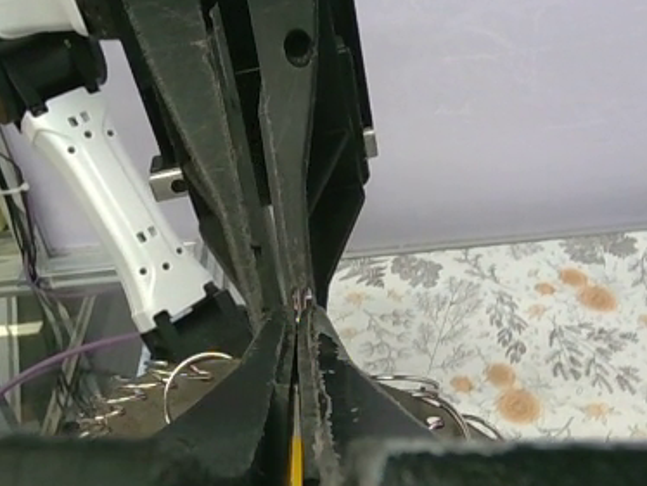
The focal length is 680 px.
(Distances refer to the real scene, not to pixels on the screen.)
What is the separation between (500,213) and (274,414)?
2.732ft

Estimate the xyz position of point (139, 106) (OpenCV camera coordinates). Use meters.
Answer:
(-0.210, -0.156, 0.764)

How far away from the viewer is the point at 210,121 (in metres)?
0.17

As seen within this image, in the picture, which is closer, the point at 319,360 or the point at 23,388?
the point at 319,360

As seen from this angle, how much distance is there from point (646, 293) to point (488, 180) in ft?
0.74

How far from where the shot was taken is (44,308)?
793 mm

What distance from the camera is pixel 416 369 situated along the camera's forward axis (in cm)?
67.3

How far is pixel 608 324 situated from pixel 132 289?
1.570ft

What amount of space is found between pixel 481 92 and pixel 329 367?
2.388 feet

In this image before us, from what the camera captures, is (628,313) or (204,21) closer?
(204,21)

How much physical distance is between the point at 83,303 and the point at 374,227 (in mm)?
375

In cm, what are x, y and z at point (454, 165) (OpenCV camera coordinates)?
(16.0, -9.6, 83.9)

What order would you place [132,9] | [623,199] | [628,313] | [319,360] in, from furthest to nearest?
[623,199] > [628,313] > [132,9] > [319,360]

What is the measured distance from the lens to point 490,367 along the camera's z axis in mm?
666

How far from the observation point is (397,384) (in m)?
0.66

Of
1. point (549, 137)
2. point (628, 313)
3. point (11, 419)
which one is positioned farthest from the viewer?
point (549, 137)

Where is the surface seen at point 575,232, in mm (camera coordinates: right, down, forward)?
(327, -14, 889)

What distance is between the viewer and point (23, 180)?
0.80m

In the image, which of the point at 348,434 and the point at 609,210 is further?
the point at 609,210

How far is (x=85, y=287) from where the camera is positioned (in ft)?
2.72

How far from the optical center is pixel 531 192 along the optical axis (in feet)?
2.85

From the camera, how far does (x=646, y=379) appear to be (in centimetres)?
64.1

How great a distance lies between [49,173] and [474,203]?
0.53 metres
